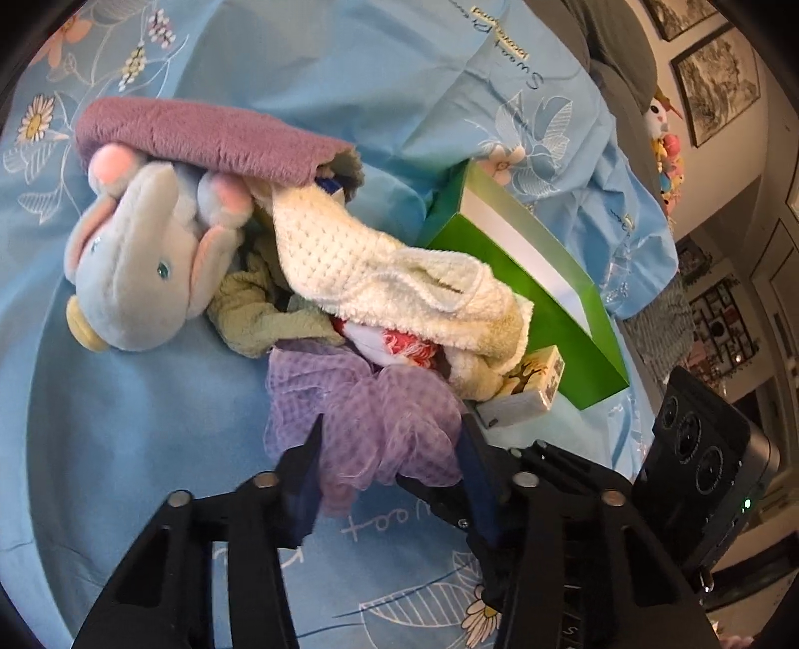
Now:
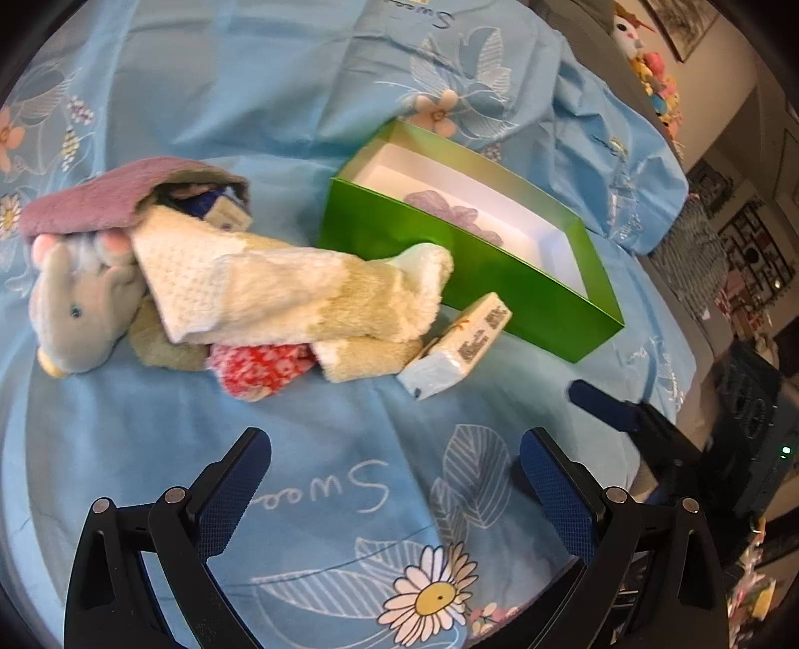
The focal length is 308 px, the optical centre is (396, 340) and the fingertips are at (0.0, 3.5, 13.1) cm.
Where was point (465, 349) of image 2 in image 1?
[548, 390]
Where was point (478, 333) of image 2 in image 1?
[552, 379]
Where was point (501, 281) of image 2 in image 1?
[550, 334]
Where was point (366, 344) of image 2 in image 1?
[485, 367]
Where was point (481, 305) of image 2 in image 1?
[551, 355]
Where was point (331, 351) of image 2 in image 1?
[467, 367]
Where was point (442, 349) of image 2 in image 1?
[537, 388]
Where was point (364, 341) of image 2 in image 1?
[485, 364]
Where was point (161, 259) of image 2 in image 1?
[305, 237]
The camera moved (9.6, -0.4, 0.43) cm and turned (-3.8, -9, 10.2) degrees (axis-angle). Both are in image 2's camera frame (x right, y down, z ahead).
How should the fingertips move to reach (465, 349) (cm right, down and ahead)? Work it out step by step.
Match in image 1: (548, 390)
Lens distortion: too large to triangulate
Depth by eye ≈ 16.5 cm
Right of the camera = (x − centre x) × depth ÷ focal length = (465 − 396) × 16.5 ÷ 308 = 3.7 cm
Down from the camera = (y − centre y) × depth ÷ focal length = (349 − 340) × 16.5 ÷ 308 = 0.5 cm
Offset = (right, down, depth) − fingertips = (3.7, 0.5, 16.5) − (0.0, 3.5, 13.1) = (3.7, -3.0, 3.4) cm
Between the fingers? no
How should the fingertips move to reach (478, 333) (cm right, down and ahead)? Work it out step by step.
Match in image 1: (552, 379)
Lens distortion: too large to triangulate
Depth by eye ≈ 17.5 cm
Right of the camera = (x − centre x) × depth ÷ focal length = (478 − 396) × 17.5 ÷ 308 = 4.7 cm
Down from the camera = (y − centre y) × depth ÷ focal length = (333 − 340) × 17.5 ÷ 308 = -0.4 cm
Offset = (right, down, depth) − fingertips = (4.7, -0.4, 17.5) − (0.0, 3.5, 13.1) = (4.7, -3.9, 4.4) cm
Between the fingers? no
